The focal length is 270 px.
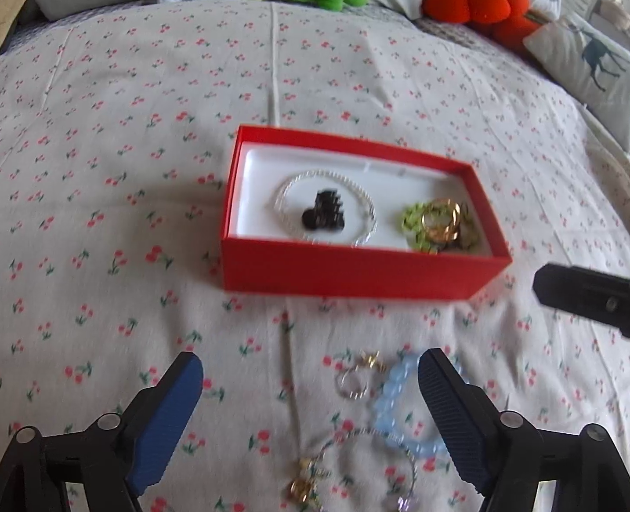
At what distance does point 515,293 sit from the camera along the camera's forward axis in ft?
0.76

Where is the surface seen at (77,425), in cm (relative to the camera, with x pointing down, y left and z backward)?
(9.5, 13.5, -12.6)

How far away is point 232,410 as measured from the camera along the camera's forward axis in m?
0.15

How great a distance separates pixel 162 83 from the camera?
0.958 feet

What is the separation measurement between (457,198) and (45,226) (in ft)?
1.05

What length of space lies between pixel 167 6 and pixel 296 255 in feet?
1.48

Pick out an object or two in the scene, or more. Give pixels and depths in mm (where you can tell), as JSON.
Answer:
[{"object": "black hair clip", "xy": [323, 214], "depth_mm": 179}, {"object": "silver bracelet", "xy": [371, 212]}, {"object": "thin beaded bracelet", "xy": [356, 481]}, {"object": "light blue bead bracelet", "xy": [394, 401]}, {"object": "gold charm", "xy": [356, 379], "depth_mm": 180}, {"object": "red box", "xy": [356, 274], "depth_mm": 180}]

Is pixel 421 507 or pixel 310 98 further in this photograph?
pixel 310 98

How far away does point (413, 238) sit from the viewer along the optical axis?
0.668ft

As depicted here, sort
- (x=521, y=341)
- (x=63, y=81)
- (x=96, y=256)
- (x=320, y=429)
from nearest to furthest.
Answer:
1. (x=320, y=429)
2. (x=96, y=256)
3. (x=521, y=341)
4. (x=63, y=81)

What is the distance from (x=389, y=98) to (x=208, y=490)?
1.310 ft

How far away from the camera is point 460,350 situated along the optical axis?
0.663ft

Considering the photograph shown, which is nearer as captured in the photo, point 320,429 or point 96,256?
point 320,429

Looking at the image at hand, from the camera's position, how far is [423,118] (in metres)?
0.34

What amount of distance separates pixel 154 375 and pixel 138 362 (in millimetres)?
12

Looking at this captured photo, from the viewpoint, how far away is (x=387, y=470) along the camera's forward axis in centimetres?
15.1

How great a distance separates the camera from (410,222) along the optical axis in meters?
0.20

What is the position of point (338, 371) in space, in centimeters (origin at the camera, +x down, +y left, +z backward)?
(6.8, -1.4, -18.1)
